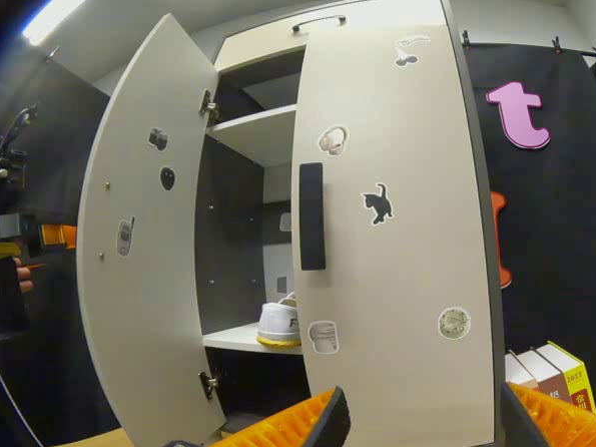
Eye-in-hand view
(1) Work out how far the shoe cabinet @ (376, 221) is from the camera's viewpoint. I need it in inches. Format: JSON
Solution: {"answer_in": 17.2}
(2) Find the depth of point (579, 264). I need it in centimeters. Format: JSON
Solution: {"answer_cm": 63.7}
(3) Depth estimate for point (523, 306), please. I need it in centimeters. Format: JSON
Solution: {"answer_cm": 69.6}
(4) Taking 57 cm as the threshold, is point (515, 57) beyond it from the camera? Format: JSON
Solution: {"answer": true}
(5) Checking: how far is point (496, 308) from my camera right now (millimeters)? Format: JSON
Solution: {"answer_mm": 352}
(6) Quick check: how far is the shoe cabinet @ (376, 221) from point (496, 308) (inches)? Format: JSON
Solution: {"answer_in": 8.6}
